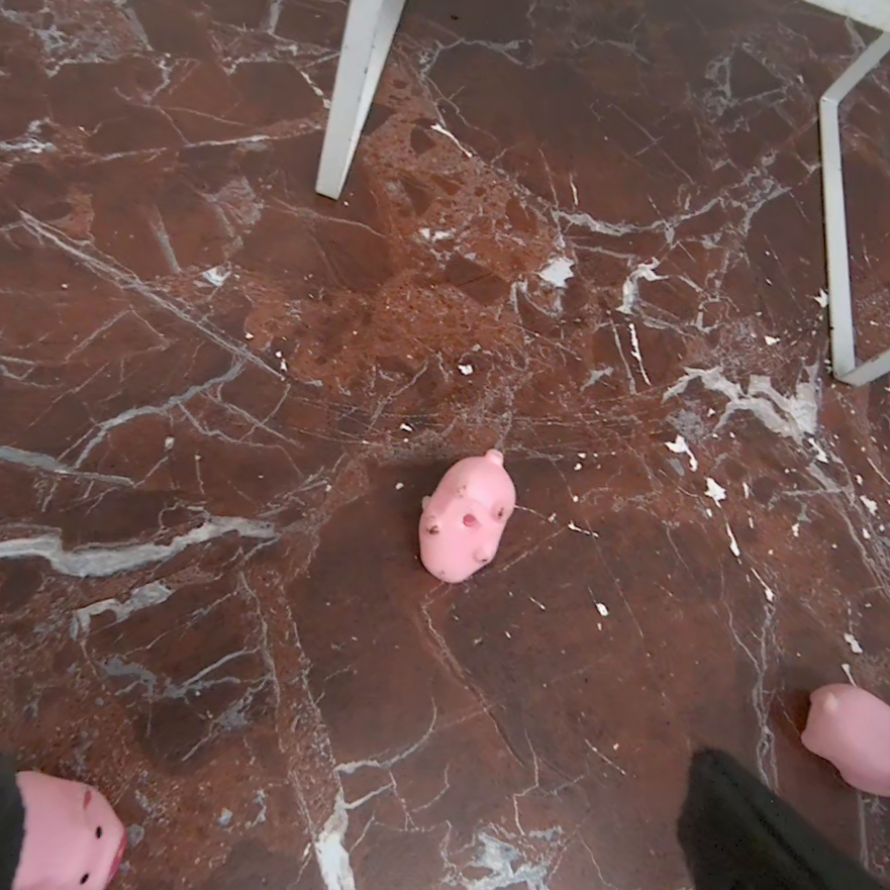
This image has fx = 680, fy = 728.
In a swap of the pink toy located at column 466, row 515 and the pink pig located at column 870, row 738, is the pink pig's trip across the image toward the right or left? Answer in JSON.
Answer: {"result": "left"}
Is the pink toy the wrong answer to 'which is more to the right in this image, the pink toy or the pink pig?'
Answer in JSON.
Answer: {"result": "yes"}
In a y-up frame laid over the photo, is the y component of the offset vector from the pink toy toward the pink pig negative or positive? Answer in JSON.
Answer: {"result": "negative"}
